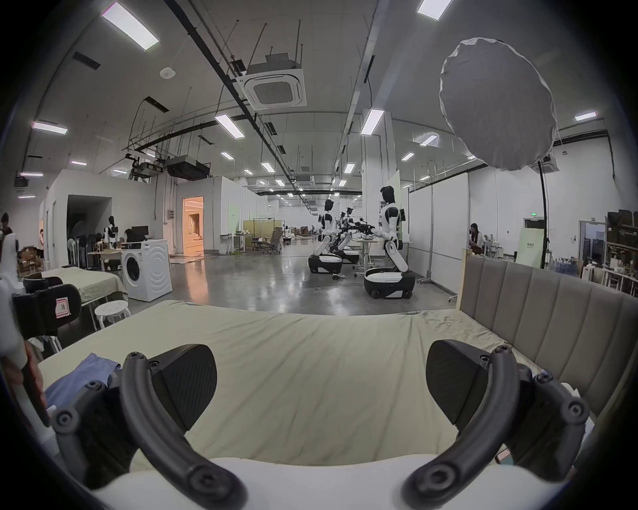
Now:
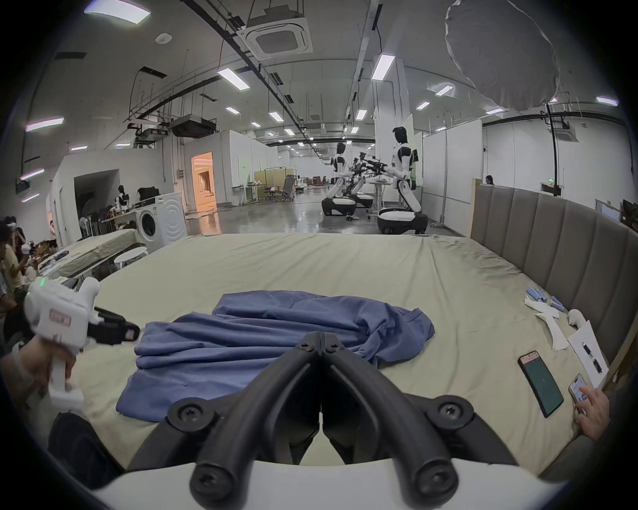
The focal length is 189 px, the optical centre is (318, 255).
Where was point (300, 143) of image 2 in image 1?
[289, 194]
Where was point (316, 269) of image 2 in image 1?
[301, 373]
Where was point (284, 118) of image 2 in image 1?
[275, 168]
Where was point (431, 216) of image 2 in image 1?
[418, 271]
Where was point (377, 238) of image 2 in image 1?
[366, 322]
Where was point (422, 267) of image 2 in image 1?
[410, 363]
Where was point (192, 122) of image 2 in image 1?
[187, 164]
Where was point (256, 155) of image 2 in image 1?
[246, 204]
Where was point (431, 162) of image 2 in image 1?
[417, 217]
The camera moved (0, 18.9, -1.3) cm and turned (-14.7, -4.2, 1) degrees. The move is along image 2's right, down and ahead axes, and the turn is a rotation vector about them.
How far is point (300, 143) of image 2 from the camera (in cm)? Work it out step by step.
In image 1: (289, 194)
Lens distortion: too large to triangulate
Depth by eye ≈ 691.3 cm
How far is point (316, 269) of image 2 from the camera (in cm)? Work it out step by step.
In image 1: (301, 373)
Lens distortion: too large to triangulate
Depth by eye ≈ 63.9 cm
